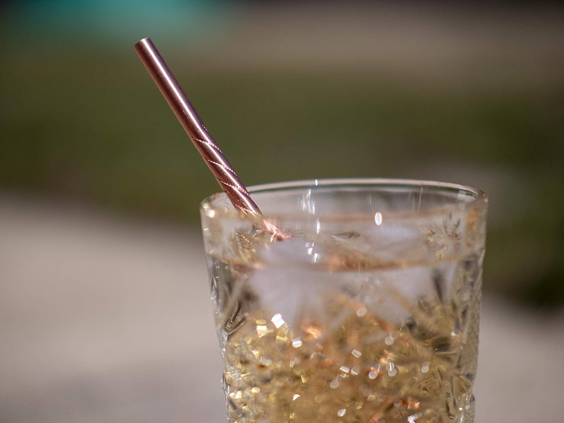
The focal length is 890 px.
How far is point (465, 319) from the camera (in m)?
0.24
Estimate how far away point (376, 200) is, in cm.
27.6
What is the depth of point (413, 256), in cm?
22.9
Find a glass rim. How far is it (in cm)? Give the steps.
Location: (360, 182)
Edges: (202, 200), (484, 193)
Size in pixels = √((484 − 202)² + (200 − 193)²) = 282 px
Physical size ≈ 8.5 cm
Depth = focal length × physical size ÷ size in pixels = 890 × 8.5 ÷ 282 = 26.8 cm
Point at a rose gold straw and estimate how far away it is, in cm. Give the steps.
Location: (199, 131)
Edges: (140, 41), (278, 238)
Size in pixels = √((278 − 140)² + (238 − 41)²) = 241 px
Physical size ≈ 7.2 cm
Depth = focal length × physical size ÷ size in pixels = 890 × 7.2 ÷ 241 = 26.6 cm
